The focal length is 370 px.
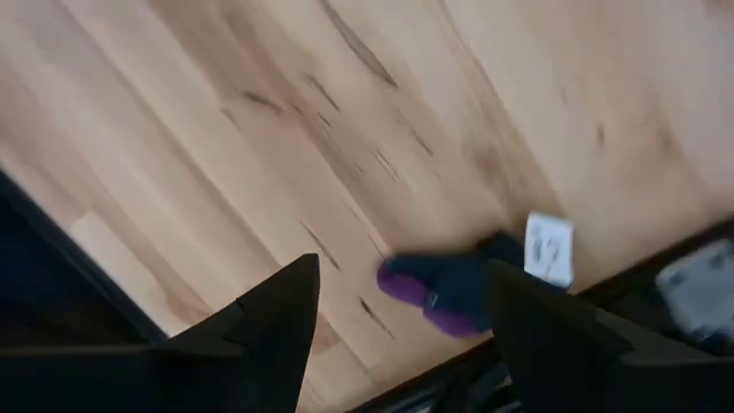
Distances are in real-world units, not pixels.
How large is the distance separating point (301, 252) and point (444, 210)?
12.5 cm

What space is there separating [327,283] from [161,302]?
159mm

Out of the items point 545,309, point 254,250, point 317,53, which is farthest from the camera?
point 254,250

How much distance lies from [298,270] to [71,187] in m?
0.322

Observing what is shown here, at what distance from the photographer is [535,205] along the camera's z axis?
292 mm

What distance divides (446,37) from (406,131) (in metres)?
0.070

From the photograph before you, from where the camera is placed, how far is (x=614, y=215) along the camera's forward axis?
11.43 inches

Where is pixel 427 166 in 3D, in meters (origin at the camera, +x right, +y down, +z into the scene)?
(0.045, -0.033, 0.288)

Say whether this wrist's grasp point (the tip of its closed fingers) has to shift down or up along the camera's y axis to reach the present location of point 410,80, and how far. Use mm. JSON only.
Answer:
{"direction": "up", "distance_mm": 112}

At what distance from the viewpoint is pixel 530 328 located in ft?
0.265

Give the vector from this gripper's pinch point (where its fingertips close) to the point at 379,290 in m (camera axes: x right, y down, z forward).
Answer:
(-0.002, 0.052, 0.215)

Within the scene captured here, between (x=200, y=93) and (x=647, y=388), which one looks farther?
(x=200, y=93)

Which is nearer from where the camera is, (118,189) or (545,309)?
(545,309)

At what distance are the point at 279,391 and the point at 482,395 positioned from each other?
0.291 m

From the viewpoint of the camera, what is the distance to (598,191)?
0.935 ft

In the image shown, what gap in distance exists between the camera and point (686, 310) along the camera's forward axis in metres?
0.282

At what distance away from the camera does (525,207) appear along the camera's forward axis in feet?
0.960

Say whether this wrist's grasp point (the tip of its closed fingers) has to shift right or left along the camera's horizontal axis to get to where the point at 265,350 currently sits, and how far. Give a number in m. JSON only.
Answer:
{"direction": "left", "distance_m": 0.028}

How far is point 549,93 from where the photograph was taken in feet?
0.871

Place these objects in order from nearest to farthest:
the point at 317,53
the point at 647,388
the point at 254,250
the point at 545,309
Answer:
1. the point at 647,388
2. the point at 545,309
3. the point at 317,53
4. the point at 254,250

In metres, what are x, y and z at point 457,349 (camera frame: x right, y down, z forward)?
(0.080, 0.127, 0.337)

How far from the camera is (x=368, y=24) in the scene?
10.19 inches

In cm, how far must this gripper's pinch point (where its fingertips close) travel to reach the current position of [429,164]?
18.9

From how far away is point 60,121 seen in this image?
0.964 feet

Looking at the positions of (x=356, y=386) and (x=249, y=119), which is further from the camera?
(x=356, y=386)

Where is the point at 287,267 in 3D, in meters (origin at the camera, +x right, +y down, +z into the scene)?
(-0.021, 0.015, 0.095)

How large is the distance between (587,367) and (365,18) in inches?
10.04
